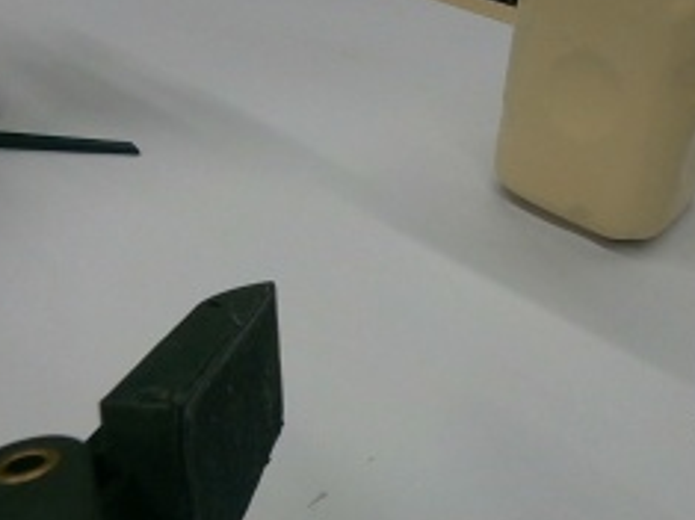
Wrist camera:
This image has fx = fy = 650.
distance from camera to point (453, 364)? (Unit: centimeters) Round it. 21
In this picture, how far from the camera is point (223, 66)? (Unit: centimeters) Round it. 40
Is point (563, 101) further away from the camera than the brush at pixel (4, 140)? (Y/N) N.
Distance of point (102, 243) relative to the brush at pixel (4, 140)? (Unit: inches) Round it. 4
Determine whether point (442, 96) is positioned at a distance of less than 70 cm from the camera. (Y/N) Y.
